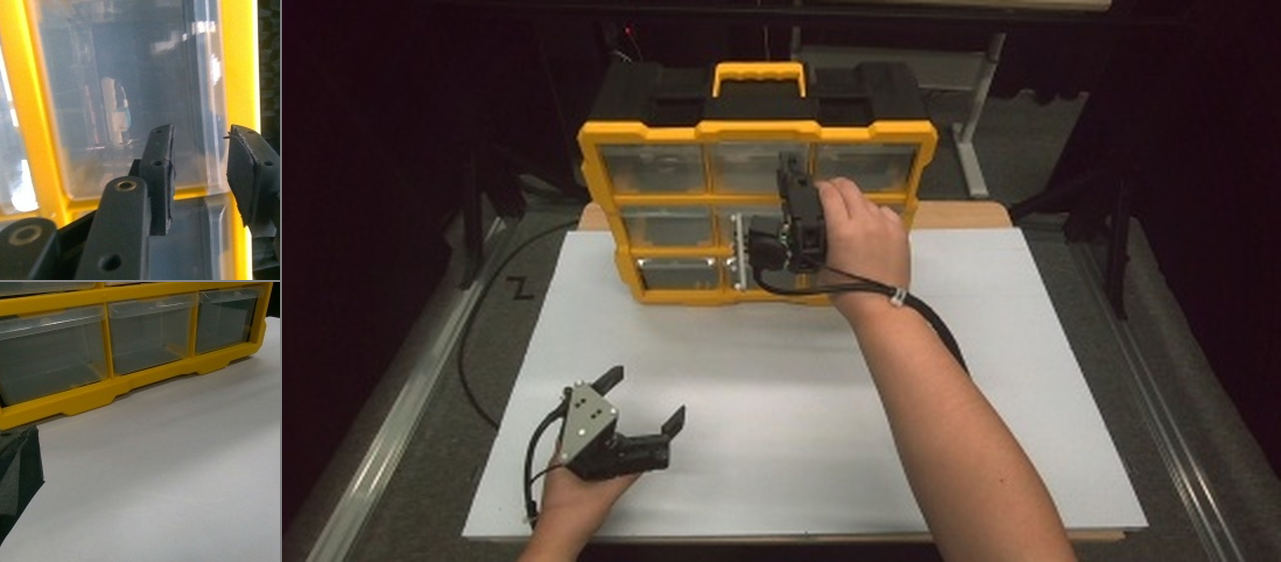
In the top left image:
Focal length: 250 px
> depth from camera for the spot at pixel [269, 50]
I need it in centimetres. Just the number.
187.9
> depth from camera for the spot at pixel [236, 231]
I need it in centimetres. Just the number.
12.4
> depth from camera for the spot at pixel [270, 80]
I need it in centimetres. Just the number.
186.4
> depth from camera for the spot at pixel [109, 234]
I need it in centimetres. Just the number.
5.7
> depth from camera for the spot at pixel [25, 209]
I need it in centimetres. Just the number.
13.5
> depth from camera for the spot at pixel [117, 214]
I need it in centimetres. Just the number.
6.3
